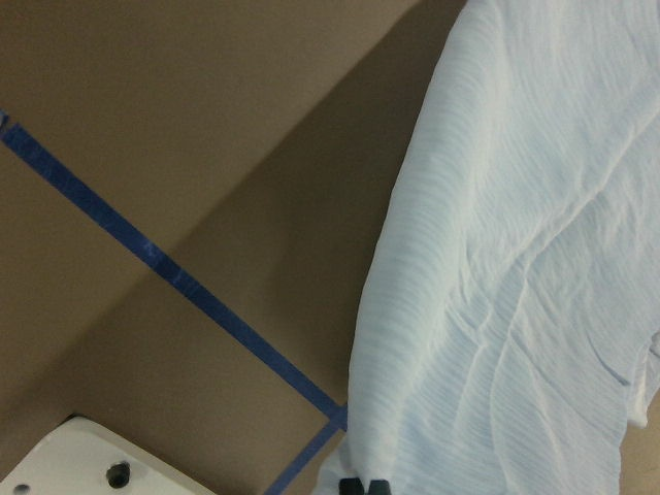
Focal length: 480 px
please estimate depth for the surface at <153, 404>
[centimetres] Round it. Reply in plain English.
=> Seen from the camera, the surface at <153, 404> lies at a depth of 26 cm.
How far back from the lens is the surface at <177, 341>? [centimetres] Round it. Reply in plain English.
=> The range from the camera to the surface at <177, 341> is 26 cm.
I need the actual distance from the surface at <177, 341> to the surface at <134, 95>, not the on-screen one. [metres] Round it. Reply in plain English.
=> As the crow flies, the surface at <177, 341> to the surface at <134, 95> is 0.13 m.
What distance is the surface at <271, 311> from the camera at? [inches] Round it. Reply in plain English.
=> The distance from the camera to the surface at <271, 311> is 11 in.
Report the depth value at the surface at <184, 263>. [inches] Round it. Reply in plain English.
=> The estimated depth of the surface at <184, 263> from the camera is 10 in.
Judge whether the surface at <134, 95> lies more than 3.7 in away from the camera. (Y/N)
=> Y
